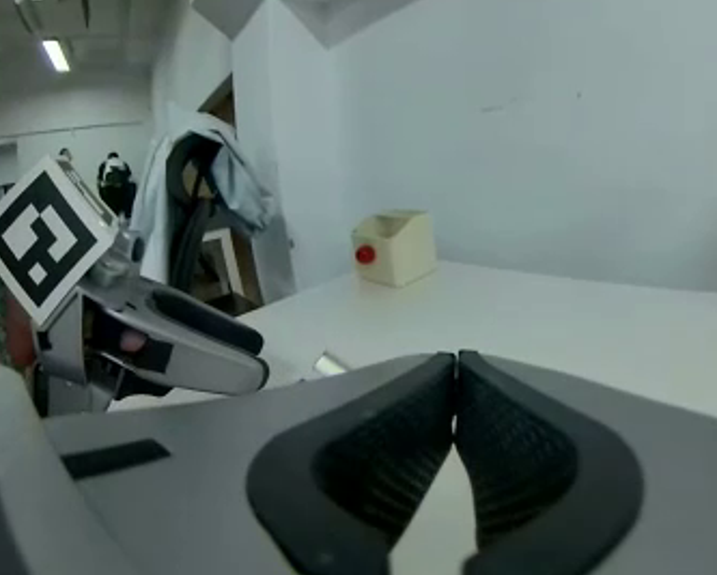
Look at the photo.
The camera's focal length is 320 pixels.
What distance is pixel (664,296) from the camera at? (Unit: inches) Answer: About 11.9 in from the camera.
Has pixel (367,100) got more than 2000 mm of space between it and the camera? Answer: No.
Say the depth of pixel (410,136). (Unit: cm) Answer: The depth is 71.6 cm.
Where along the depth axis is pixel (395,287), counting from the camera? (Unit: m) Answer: Somewhere near 0.534 m.
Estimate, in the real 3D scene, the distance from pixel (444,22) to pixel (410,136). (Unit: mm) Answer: Around 279 mm.
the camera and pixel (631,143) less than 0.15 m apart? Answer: No.
